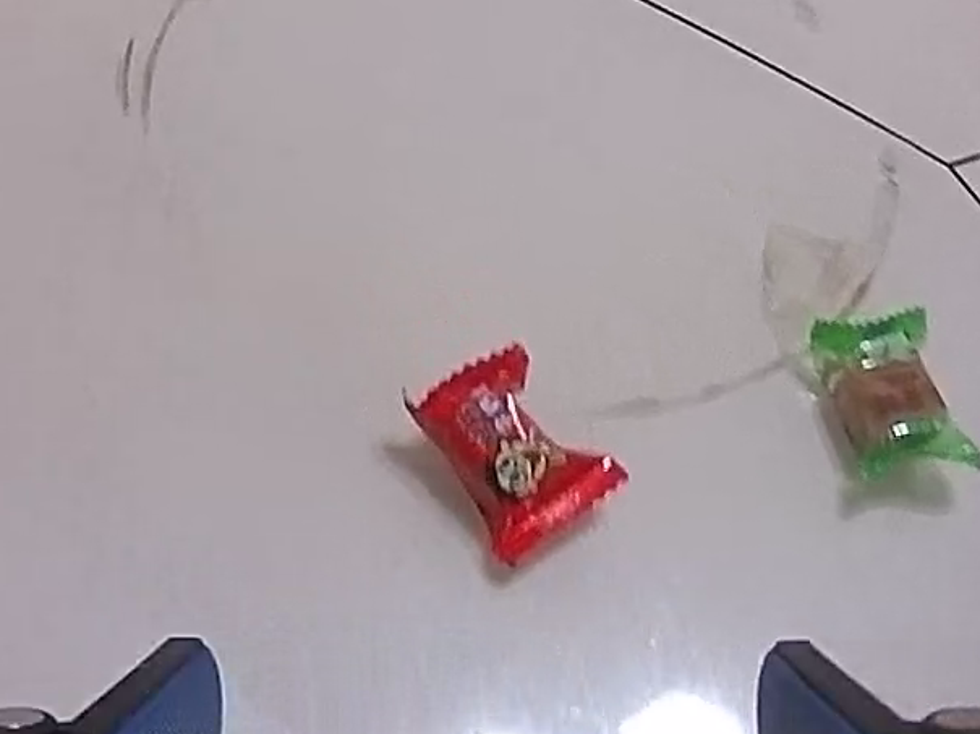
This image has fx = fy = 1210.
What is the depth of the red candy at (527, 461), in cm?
25.0
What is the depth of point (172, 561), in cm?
23.8
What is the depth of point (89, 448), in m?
0.250
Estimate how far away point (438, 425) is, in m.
0.248
